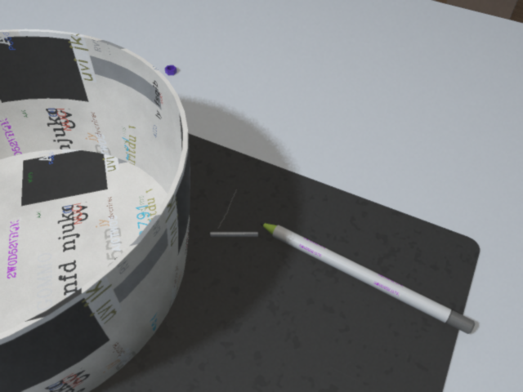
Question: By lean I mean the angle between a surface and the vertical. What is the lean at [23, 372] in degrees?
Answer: 5

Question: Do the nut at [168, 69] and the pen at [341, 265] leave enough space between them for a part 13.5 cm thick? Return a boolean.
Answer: true

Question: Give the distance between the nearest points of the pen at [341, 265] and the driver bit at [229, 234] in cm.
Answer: 0.5

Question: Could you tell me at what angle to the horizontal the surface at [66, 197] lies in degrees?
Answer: 0

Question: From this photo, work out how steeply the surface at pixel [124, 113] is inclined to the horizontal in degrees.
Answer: 83

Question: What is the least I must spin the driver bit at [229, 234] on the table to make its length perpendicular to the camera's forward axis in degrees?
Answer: 1

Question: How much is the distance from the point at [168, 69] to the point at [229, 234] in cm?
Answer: 20.4

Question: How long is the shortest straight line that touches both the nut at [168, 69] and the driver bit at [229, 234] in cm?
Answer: 19.0

